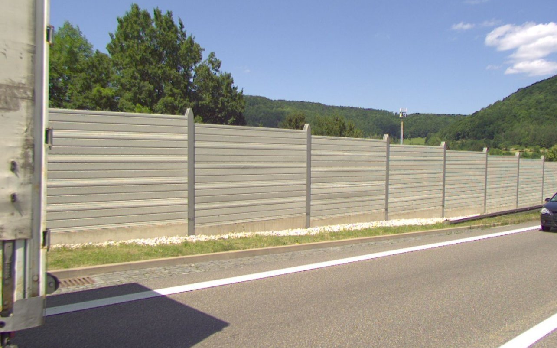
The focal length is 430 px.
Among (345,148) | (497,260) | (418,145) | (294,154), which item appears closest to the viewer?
(497,260)

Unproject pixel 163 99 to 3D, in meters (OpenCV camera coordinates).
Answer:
(-8.85, -5.45, 32.89)

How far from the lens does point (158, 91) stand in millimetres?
37058

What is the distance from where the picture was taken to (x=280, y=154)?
1236 centimetres

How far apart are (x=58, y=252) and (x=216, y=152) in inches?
169

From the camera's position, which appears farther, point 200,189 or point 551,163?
point 551,163

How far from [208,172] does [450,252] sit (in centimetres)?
599

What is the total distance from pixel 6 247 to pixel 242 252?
4674mm

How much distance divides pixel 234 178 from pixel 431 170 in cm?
958

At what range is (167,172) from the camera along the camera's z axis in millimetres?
10248

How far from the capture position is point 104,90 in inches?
1267

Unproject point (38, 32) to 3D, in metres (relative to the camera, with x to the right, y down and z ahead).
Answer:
(-1.44, -0.82, 2.58)

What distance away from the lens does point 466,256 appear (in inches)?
354

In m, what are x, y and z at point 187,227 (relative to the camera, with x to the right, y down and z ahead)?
(-2.24, 1.26, 10.54)

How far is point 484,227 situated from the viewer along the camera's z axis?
48.8 feet

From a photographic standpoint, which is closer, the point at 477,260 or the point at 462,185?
the point at 477,260

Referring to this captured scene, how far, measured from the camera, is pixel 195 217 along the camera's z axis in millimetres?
10687

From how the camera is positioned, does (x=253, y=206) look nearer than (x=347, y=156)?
Yes

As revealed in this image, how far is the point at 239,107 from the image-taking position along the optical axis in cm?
3850

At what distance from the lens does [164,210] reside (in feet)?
33.6

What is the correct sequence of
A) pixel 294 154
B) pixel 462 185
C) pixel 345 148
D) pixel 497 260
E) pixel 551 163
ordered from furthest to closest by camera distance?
pixel 551 163
pixel 462 185
pixel 345 148
pixel 294 154
pixel 497 260

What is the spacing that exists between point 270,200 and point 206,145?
253 centimetres

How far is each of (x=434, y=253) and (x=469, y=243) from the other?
2.22 meters
